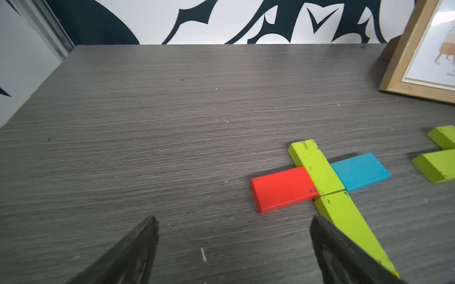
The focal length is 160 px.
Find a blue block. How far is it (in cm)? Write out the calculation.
Position in the image: (361, 170)
Edge pixels: (356, 156), (366, 185)
Size in the image = √((366 - 356)² + (185 - 156)²) = 31 px
Physical size ≈ 3.2 cm
Distance from the camera = focal length × physical size / size in the image = 160 × 3.2 / 31 = 16.5 cm
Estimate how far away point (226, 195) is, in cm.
16.3
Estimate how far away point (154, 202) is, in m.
0.155
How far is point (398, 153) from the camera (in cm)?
20.8
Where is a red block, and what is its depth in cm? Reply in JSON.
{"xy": [280, 189], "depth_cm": 15.8}
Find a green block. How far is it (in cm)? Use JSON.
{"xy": [307, 156], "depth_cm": 18.4}
